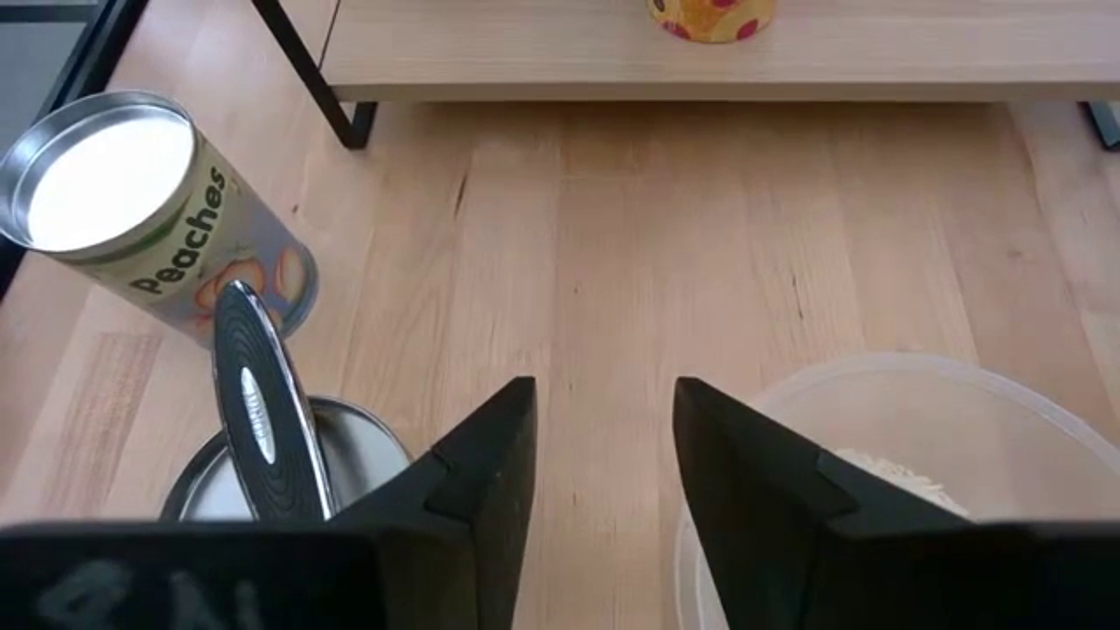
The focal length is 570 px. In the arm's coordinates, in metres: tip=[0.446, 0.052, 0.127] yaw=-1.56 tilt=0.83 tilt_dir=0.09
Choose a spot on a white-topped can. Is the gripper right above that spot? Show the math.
White-topped can: at (151, 221)
Going straight down, the gripper lands at: (613, 509)
Error right in the picture ≈ -0.149 m
Error up in the picture ≈ 0.077 m
Picture right, in the arm's axes = (cos(yaw), sin(yaw)) = (cos(-1.56), sin(-1.56)) = (0.011, -1.000)
Picture up, in the arm's axes = (-sin(yaw), cos(yaw)) = (1.000, 0.011)
Move = error right × picture right + error up × picture up = -0.149 × (0.011, -1.000) + 0.077 × (1.000, 0.011) = (0.075, 0.150) m
New position = tip + move = (0.446, 0.052) + (0.075, 0.150) = (0.521, 0.202) m
Distance to move = √(0.075² + 0.150²) = 0.168 m
Lined up (within 0.02 m)? 0.168 ≥ 0.02, so no
